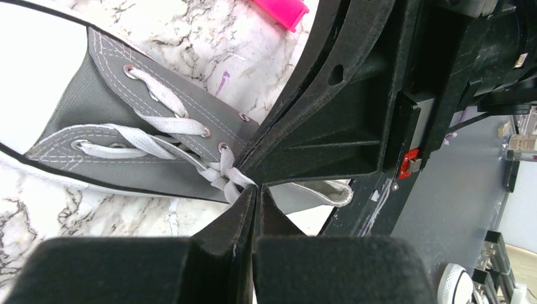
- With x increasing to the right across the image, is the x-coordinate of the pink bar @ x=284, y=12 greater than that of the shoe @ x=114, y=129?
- yes
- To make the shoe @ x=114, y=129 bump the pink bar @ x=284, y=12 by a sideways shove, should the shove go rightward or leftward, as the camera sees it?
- rightward
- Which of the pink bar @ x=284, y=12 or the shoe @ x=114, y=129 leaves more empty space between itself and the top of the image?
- the shoe
